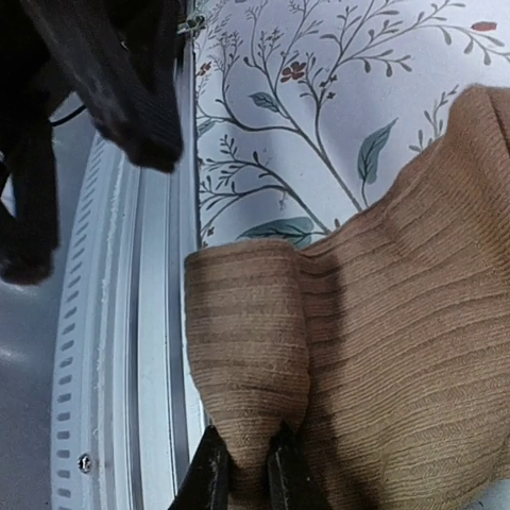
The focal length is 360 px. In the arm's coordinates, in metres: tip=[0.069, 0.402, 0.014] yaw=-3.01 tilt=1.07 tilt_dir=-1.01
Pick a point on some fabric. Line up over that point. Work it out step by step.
Fabric: at (424, 328)
Going straight down, the gripper lands at: (250, 437)
Offset right in the image ≈ 0.051 m
Offset up in the image ≈ 0.022 m
Image right, in the arm's axes = (cos(yaw), sin(yaw)) = (cos(-3.01), sin(-3.01)) = (-0.991, -0.131)
Image up, in the arm's axes = (-sin(yaw), cos(yaw)) = (0.131, -0.991)
Move = offset right × image right + offset up × image up = 0.051 × (-0.991, -0.131) + 0.022 × (0.131, -0.991) = (-0.048, -0.028) m
Goal = tip + move = (0.069, 0.402) + (-0.048, -0.028) = (0.021, 0.374) m
Length of the move = √((-0.048)² + (-0.028)²) = 0.056 m
Already lined up (within 0.02 m)? 0.056 ≥ 0.02, so no
